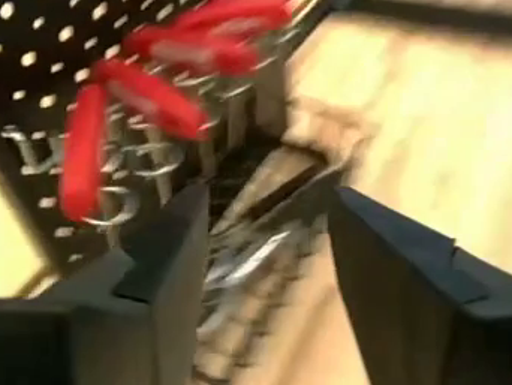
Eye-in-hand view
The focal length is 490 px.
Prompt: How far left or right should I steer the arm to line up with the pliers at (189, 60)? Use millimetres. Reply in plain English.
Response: Around 31 mm to the left.

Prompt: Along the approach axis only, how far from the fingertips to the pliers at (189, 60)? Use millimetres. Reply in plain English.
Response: It's 178 mm.

